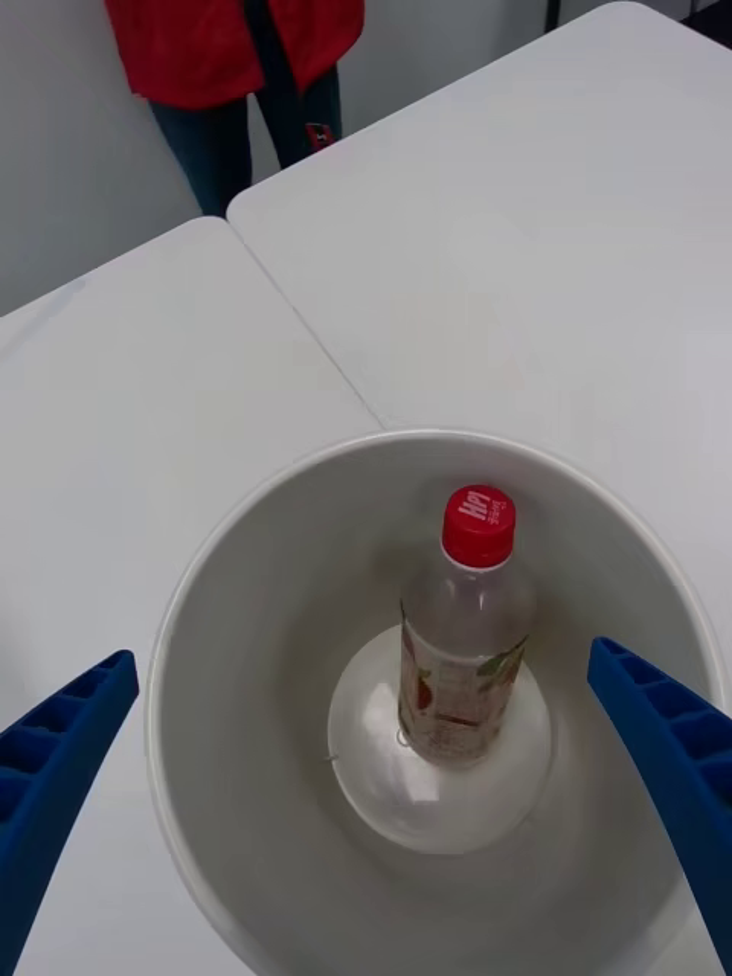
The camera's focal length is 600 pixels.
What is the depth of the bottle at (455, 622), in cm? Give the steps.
True size ≈ 5.4 cm
Endpoints: (403, 609), (524, 641)
Size in pixels = √((524 - 403)² + (641 - 609)²) = 125 px
Depth = focal length × true size / size in pixels = 600 × 5.4 / 125 = 25.9 cm
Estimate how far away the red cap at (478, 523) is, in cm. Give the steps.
True size ≈ 3.3 cm
Endpoints: (474, 568), (483, 486)
Size in pixels = √((483 - 474)² + (568 - 486)²) = 82 px
Depth = focal length × true size / size in pixels = 600 × 3.3 / 82 = 24.1 cm
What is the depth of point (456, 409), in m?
0.528
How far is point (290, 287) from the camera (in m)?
0.613
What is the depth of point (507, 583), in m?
0.253
